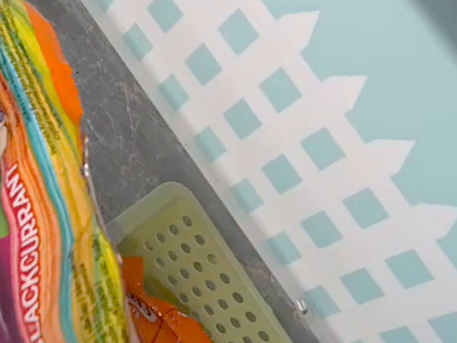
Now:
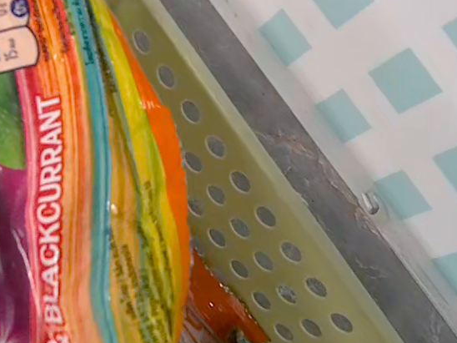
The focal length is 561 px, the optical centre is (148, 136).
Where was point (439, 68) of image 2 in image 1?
[341, 224]
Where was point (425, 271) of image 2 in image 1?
out of view
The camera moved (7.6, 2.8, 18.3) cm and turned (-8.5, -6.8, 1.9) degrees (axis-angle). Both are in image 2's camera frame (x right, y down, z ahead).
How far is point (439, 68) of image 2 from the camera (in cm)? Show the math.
In image 1: (341, 224)
Lens distortion: small, but non-square pixels can throw off triangulation
Estimated depth ≈ 30.9 cm
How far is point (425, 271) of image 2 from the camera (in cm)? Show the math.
In image 1: out of view, so can't triangulate
Estimated depth ≈ 36.1 cm
